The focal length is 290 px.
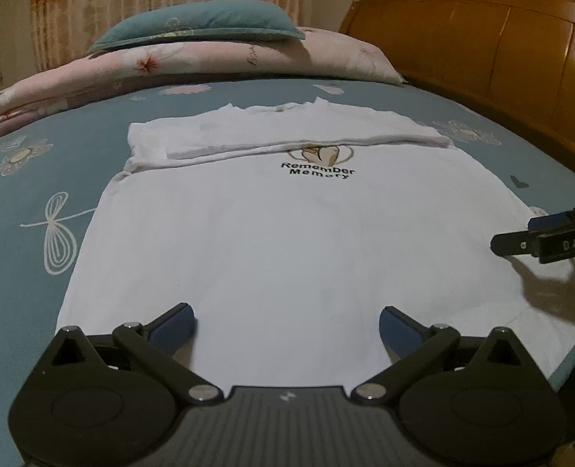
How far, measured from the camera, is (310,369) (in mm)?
123

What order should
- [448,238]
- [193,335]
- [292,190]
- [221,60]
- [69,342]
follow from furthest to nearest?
[221,60] > [292,190] > [448,238] > [193,335] > [69,342]

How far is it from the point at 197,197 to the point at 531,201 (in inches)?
15.97

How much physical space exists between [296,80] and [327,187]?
27.39 inches

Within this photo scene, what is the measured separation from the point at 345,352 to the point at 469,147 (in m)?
0.458

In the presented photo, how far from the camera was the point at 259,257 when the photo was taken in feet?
0.592

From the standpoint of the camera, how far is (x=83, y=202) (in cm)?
22.5

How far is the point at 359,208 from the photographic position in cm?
22.9

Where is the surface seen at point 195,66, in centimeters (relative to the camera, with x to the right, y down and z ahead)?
(-28.1, -51.4, 73.3)

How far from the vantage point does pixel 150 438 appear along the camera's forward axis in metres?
0.039

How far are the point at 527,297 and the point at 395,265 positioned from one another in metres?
0.115

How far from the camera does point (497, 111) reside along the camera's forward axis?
0.656 m

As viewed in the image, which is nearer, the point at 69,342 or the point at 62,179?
the point at 69,342

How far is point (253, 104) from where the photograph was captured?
1.678 ft

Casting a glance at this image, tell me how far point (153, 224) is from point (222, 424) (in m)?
0.183

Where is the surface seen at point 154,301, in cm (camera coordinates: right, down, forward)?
(-7.6, 3.9, 14.7)

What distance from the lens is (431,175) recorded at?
291 millimetres

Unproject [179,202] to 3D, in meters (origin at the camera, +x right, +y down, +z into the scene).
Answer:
(-0.091, -0.027, 0.228)

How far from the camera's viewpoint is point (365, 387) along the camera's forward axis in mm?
62

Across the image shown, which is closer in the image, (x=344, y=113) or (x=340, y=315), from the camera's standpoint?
(x=340, y=315)

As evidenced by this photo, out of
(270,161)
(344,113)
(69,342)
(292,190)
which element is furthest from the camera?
(344,113)

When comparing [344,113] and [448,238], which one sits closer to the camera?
[448,238]

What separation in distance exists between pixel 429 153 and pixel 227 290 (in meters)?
0.323
